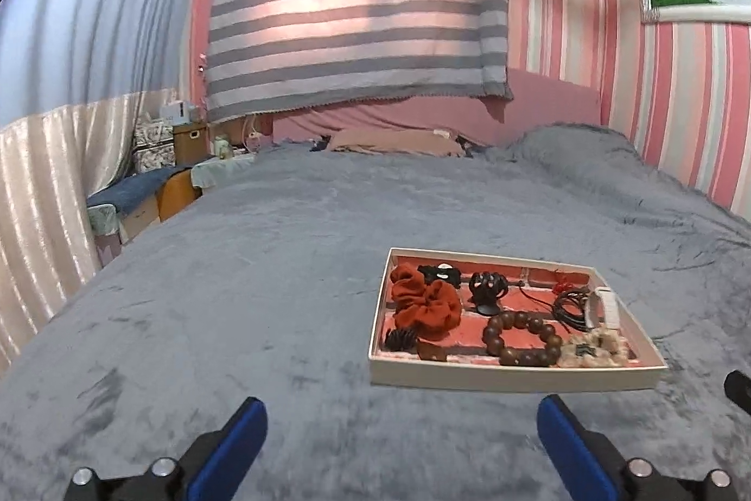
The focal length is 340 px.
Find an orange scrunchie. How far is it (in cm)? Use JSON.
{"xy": [431, 309], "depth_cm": 36.4}
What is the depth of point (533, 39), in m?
1.470
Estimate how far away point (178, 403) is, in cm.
25.6
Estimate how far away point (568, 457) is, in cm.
8.6
